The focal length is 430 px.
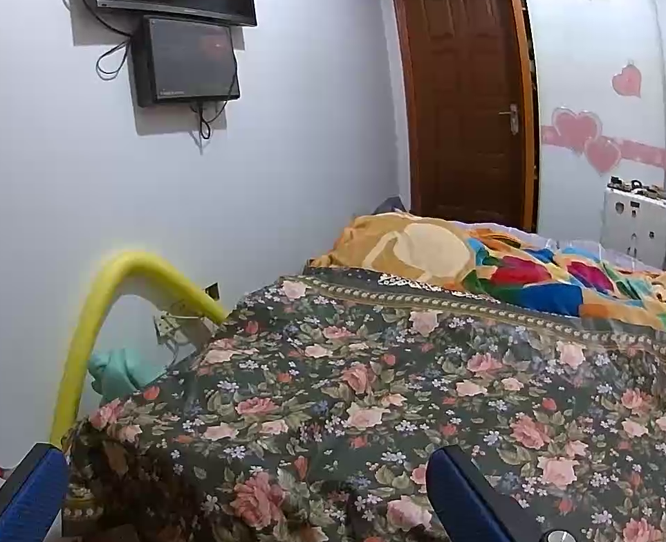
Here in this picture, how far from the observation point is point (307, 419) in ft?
1.66

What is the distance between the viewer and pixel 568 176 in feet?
6.53

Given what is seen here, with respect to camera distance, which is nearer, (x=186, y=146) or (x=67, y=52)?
(x=67, y=52)

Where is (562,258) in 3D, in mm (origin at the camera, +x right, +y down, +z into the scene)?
(690, -58, 1145)

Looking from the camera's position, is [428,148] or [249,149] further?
[428,148]

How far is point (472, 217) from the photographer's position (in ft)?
9.69

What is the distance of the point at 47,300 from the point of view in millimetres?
941

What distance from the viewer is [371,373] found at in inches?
24.45

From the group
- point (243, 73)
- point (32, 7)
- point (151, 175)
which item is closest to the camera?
point (32, 7)

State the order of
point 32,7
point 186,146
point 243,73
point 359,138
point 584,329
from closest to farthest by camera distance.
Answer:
point 584,329, point 32,7, point 186,146, point 243,73, point 359,138

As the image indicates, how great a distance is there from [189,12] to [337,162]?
4.101ft

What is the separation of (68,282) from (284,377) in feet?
2.47

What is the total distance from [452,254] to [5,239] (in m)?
1.06

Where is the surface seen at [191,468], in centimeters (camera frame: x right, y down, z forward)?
(-15.3, 22.2, 42.3)

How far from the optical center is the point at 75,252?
100.9 centimetres

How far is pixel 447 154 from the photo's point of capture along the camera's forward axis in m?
2.92

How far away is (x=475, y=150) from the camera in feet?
9.19

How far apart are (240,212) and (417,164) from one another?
6.028ft

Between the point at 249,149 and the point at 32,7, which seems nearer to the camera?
the point at 32,7

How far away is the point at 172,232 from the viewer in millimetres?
1326

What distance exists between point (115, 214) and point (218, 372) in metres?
0.77

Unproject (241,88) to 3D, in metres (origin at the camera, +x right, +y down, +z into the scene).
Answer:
(-0.321, -0.721, 1.537)

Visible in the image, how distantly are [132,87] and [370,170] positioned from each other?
1766 mm
